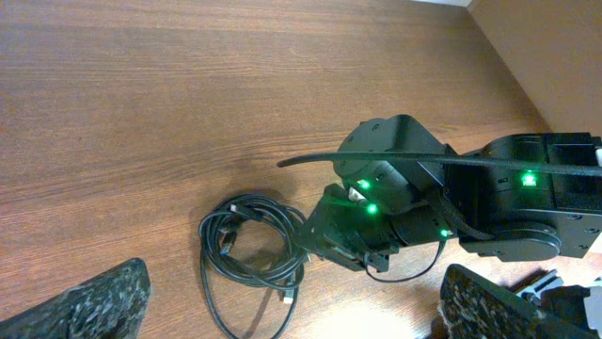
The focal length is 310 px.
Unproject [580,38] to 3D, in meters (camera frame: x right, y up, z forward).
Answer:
(0.694, 0.327, 0.754)

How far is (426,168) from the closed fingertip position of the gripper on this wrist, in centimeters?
14.4

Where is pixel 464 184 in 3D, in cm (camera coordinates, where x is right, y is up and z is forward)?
(12.3, -1.1, 23.0)

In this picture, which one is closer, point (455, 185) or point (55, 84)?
point (455, 185)

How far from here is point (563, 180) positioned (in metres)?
0.19

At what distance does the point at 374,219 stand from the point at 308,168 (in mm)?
217

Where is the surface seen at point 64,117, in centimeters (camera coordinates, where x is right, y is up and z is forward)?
(-30.5, 6.8, 38.9)

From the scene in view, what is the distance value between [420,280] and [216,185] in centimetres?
34.6

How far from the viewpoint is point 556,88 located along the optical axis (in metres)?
0.81

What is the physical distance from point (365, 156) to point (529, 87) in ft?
3.04

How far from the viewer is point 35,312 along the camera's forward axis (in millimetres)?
61

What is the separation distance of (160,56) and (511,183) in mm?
495

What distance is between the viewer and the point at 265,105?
1.686 ft

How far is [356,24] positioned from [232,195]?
524mm

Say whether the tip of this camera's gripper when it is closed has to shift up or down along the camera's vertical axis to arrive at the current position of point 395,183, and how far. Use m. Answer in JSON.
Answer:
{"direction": "up", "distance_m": 0.024}

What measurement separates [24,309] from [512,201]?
0.44m

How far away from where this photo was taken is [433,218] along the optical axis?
0.801 feet

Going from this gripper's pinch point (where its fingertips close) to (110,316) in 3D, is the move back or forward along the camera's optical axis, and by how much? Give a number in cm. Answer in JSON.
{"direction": "back", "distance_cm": 1.9}

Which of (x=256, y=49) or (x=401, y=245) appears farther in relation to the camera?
(x=256, y=49)

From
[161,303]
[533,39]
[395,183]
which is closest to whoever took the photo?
[395,183]

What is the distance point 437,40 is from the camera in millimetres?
820

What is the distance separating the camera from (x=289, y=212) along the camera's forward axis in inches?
16.58

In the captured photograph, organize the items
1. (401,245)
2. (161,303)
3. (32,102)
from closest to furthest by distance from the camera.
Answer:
(401,245)
(161,303)
(32,102)

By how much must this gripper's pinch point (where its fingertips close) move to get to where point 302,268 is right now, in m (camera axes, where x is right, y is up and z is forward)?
(0.002, -0.095, 0.304)

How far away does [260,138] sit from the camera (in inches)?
18.98

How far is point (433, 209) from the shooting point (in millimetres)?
235

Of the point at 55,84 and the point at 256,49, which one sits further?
the point at 256,49
